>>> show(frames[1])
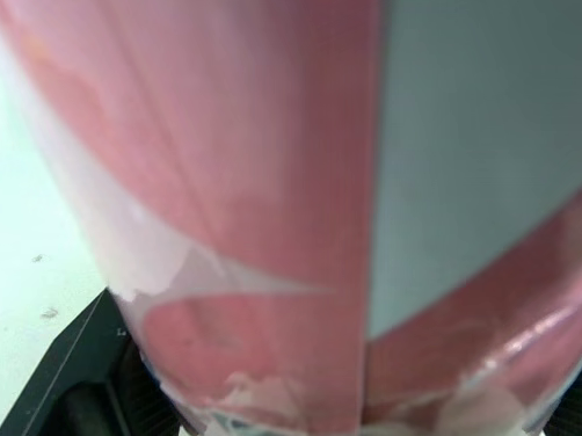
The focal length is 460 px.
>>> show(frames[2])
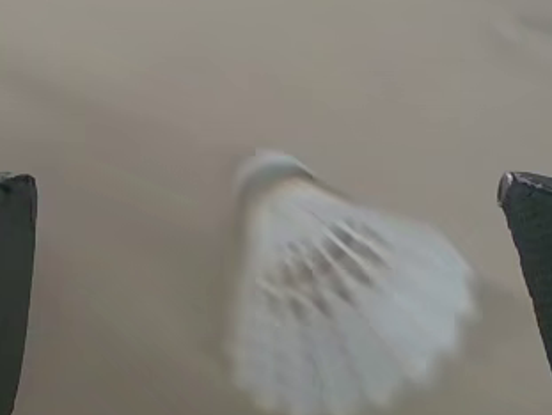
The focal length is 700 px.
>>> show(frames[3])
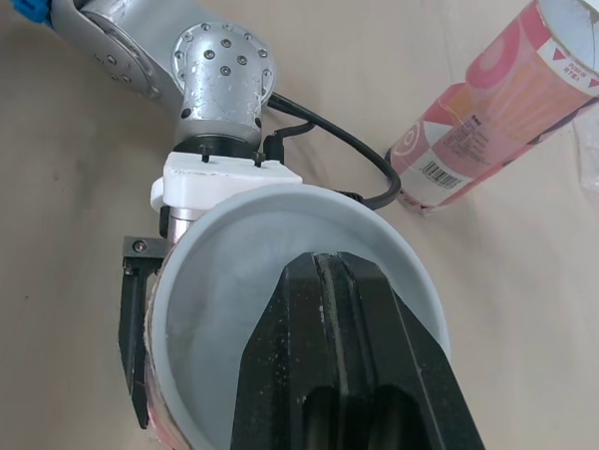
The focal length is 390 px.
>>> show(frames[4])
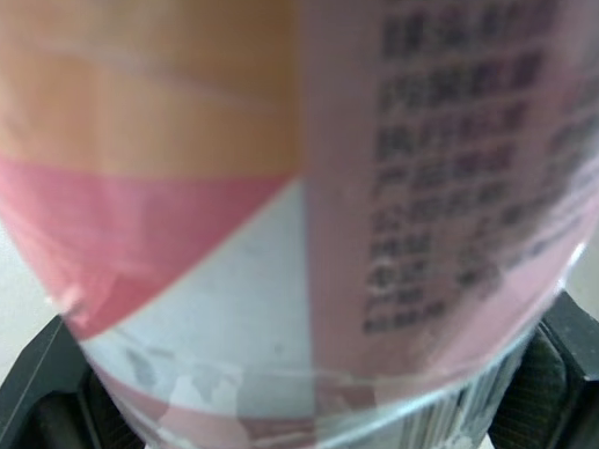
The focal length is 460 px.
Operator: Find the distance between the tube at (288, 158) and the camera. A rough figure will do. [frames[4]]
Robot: 4 centimetres.
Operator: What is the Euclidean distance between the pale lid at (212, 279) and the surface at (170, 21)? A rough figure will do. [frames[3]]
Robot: ~15 centimetres
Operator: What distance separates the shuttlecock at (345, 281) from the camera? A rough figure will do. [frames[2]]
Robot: The shuttlecock at (345, 281) sits about 23 centimetres away.
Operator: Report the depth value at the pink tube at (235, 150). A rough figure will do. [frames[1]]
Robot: 6 centimetres, roughly.
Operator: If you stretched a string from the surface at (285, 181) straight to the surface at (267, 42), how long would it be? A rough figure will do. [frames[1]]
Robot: approx 2 centimetres
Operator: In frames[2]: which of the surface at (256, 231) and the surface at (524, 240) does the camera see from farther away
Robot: The surface at (256, 231) is deeper.
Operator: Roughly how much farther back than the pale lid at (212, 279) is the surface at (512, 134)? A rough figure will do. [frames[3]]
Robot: Just about 13 centimetres.
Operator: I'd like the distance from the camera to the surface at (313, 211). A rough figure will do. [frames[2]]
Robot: 24 centimetres from the camera.
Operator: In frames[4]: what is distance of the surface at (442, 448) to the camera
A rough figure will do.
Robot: 7 centimetres or so.
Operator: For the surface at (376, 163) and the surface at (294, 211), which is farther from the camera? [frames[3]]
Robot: The more distant is the surface at (376, 163).
